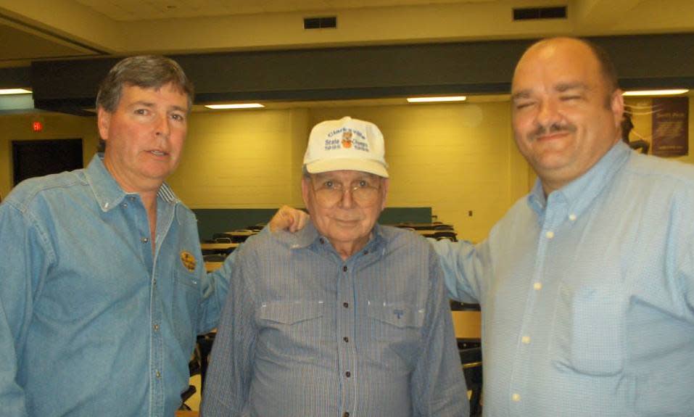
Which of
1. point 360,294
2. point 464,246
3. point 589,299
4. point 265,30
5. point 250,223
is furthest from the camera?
point 250,223

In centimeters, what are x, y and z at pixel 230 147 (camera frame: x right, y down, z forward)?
(-249, -130, 1216)

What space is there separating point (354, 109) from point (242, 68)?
14.7 feet

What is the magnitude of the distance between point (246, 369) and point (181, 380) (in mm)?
198

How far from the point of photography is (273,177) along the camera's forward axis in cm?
1202

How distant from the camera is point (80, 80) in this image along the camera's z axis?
26.5 feet

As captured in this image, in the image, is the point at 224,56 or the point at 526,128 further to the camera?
the point at 224,56

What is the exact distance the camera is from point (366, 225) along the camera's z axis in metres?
1.82

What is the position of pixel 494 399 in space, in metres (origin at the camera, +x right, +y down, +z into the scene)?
(0.43, 0.55, 1.65)

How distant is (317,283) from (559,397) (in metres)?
0.75

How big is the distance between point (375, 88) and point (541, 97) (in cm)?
613

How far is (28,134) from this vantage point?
41.6 ft

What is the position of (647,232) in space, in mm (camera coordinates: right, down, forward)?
(749, 60, 1422)

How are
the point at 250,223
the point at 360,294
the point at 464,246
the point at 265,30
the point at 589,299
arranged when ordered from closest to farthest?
the point at 589,299
the point at 360,294
the point at 464,246
the point at 265,30
the point at 250,223

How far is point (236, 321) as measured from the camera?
179 cm

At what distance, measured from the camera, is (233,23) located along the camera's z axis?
759 centimetres

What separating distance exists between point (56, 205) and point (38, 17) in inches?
226

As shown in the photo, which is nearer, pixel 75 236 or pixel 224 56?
pixel 75 236

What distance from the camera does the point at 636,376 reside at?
1.41 metres

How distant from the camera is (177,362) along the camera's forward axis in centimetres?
175

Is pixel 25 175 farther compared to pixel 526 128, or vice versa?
pixel 25 175

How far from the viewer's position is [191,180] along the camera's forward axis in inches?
486

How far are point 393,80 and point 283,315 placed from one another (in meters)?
6.26
